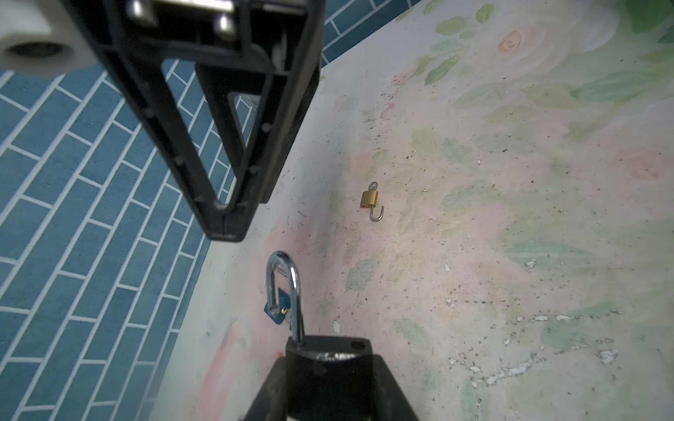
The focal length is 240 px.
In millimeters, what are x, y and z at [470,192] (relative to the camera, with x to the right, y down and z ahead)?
(149, -36, 246)

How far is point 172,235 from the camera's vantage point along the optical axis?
540 mm

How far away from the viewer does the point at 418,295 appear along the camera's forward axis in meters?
0.24

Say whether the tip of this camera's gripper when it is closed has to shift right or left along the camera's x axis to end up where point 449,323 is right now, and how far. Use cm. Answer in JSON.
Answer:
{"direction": "right", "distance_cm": 11.0}

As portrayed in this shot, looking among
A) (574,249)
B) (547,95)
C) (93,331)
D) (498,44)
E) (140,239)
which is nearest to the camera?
(574,249)

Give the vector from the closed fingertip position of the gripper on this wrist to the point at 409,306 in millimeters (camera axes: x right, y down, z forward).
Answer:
(83, 22, 145)

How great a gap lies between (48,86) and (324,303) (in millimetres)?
591

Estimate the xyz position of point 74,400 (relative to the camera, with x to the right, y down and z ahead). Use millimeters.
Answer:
(-432, 270, 398)

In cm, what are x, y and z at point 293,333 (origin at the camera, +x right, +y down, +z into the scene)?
(-1.3, 3.7, 9.0)

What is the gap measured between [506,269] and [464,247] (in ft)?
0.12

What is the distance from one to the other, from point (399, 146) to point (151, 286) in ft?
1.80

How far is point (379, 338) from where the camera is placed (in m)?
0.24

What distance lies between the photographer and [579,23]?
0.809 ft

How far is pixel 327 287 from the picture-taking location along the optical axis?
0.31 m

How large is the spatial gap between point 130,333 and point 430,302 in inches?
22.00

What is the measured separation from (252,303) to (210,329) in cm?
11.6

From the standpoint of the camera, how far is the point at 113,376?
440 millimetres

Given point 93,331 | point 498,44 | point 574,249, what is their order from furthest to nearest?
point 93,331 > point 498,44 > point 574,249

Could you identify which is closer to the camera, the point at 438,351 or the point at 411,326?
the point at 438,351

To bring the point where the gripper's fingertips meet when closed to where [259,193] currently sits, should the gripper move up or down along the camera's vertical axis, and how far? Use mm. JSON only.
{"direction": "up", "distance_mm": 63}

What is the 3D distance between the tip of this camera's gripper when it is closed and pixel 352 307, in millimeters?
189

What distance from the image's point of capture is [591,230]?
18.1 centimetres

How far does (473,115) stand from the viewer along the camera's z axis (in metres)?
0.28

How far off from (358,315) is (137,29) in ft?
0.86

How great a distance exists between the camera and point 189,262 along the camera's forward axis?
56.3 centimetres

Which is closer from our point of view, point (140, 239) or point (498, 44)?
point (498, 44)

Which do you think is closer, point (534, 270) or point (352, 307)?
point (534, 270)
